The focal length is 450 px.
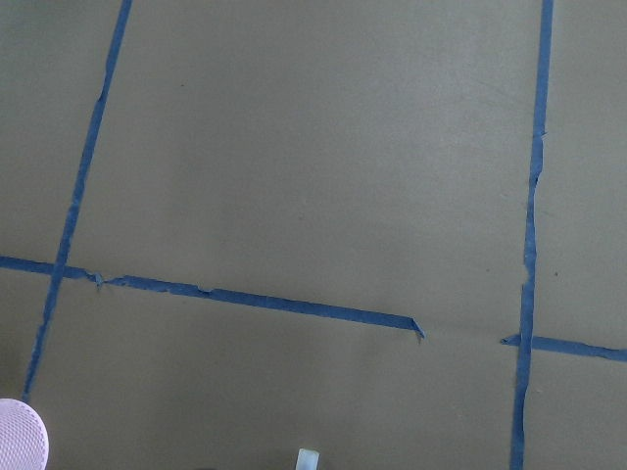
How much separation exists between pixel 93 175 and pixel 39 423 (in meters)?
0.210

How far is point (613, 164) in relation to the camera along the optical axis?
38.4cm

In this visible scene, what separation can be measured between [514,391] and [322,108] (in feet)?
0.936

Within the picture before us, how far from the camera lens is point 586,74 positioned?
1.316 ft

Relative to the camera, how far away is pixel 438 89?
40.6cm

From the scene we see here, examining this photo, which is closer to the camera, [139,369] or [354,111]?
[139,369]

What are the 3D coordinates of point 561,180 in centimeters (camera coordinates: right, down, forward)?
(21.1, -4.5, 38.4)

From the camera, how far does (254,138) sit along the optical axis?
0.406 metres

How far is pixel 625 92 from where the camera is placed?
1.299 ft

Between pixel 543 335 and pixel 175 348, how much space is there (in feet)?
0.975

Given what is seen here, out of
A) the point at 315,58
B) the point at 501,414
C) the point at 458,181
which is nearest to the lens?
the point at 501,414

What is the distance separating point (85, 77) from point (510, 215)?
40.7cm

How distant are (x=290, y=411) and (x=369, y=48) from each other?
326mm

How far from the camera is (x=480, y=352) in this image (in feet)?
1.182

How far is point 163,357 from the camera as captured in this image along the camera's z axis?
1.220 ft

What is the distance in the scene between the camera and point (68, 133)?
16.39 inches

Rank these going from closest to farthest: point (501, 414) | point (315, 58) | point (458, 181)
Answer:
point (501, 414) < point (458, 181) < point (315, 58)

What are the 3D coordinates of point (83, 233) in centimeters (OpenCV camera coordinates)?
(-20.2, 0.0, 39.6)

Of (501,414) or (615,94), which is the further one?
(615,94)

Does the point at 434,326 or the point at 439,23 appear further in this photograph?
the point at 439,23

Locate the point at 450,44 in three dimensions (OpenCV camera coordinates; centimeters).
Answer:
(12.5, -17.3, 41.4)

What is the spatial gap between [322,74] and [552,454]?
36.6 centimetres

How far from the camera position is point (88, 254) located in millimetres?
392
